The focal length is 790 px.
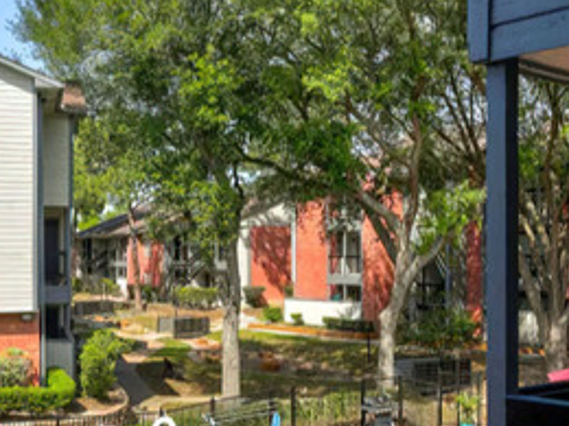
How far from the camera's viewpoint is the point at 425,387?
74.2 ft

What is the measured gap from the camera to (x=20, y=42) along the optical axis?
1393 inches

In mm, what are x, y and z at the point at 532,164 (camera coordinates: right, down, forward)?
(6166, -1165, 19897)

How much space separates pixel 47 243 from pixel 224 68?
7.72m

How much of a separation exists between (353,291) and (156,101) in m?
20.9

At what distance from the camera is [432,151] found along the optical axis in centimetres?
2464

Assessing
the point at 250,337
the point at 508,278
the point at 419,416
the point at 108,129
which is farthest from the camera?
the point at 250,337

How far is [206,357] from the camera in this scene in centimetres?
2926

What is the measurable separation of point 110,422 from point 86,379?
3.81 meters

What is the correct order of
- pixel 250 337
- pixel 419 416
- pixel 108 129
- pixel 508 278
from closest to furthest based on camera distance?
pixel 508 278
pixel 419 416
pixel 108 129
pixel 250 337

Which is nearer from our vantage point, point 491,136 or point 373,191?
point 491,136

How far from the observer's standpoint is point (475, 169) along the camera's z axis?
2219 cm

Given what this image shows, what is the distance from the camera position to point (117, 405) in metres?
19.9

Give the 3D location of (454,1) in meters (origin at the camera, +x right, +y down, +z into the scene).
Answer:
(3.83, -4.78, 18.39)

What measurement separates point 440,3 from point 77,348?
1405cm

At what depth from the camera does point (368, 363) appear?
1120 inches

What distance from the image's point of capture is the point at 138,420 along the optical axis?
1659 centimetres

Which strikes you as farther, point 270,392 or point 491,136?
point 270,392

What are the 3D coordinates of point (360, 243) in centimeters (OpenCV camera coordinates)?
(369, 155, 3880)

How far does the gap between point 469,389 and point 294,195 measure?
8030 mm

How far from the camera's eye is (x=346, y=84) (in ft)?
61.2

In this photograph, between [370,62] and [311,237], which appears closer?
[370,62]

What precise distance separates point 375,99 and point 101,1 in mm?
7740
